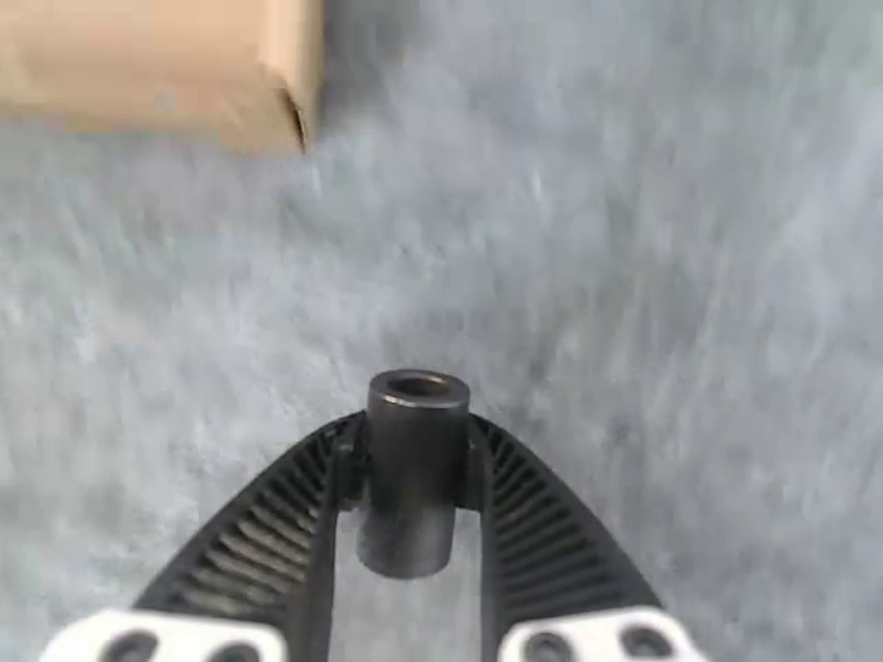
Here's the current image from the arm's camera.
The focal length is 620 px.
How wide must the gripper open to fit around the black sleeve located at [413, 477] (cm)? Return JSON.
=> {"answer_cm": 2.0}
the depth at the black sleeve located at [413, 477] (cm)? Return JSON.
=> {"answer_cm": 11.2}
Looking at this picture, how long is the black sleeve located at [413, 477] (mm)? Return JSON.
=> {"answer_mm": 39}
